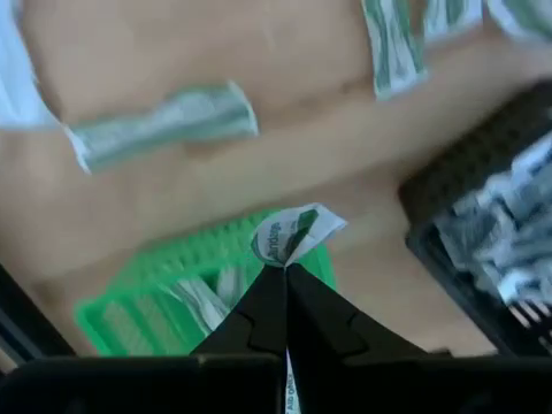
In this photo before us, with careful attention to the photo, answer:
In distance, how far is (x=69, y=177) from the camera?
178 millimetres

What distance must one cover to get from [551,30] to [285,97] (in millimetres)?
119

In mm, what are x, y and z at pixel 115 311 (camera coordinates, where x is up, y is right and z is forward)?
(-50, -78, 174)

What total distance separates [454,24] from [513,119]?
0.172 feet

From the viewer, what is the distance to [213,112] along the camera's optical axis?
17.1 cm

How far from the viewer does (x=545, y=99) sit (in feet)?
0.586

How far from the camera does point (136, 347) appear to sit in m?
0.183

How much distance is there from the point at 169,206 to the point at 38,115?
7.3cm

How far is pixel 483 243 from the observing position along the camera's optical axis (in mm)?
196

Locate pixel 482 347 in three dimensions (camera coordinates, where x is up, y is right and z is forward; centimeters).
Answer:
(-10.2, 14.9, 27.9)

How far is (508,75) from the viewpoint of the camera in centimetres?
18.9

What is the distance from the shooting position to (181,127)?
171 millimetres

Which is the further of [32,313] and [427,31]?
[32,313]

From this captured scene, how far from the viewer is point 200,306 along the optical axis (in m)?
0.225

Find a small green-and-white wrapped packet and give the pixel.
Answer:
(293,231)

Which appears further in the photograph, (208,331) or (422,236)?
(208,331)

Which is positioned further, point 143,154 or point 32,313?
point 32,313

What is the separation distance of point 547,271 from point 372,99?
0.388ft
